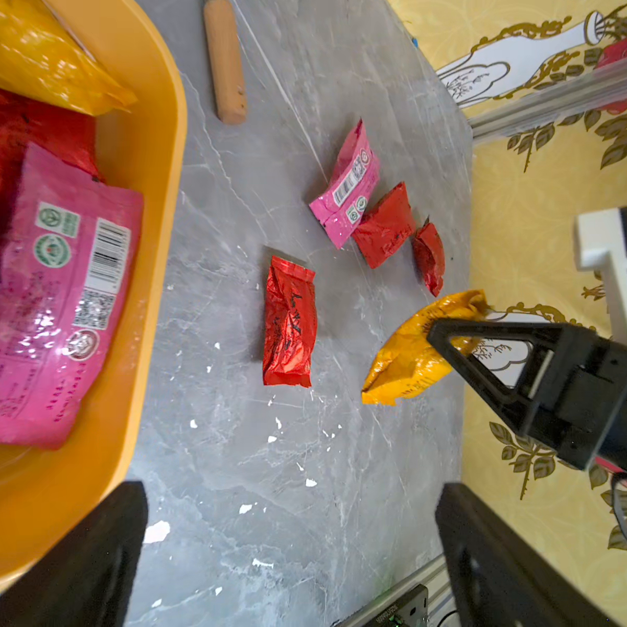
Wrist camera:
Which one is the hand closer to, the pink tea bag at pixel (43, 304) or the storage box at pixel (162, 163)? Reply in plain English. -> Go with the pink tea bag.
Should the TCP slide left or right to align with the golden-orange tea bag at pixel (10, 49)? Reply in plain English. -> Should be left.
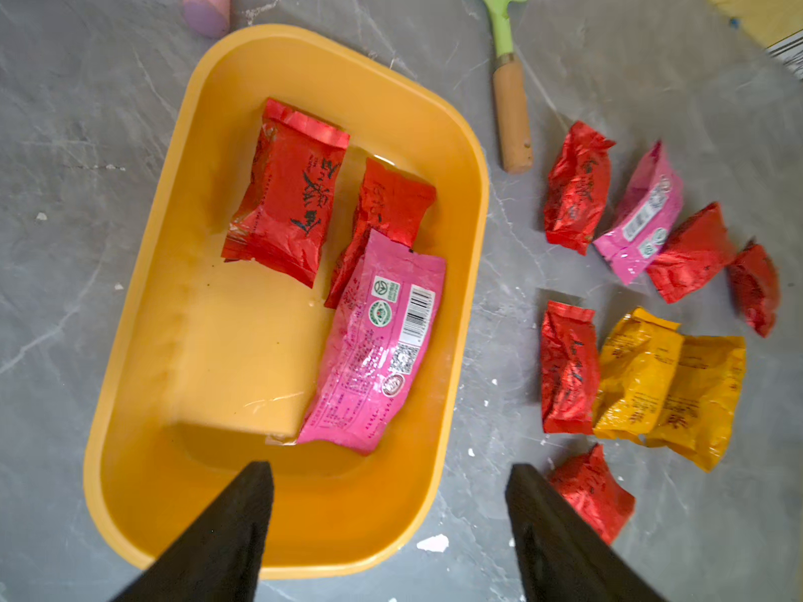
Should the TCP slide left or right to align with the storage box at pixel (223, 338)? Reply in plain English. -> Should be left.
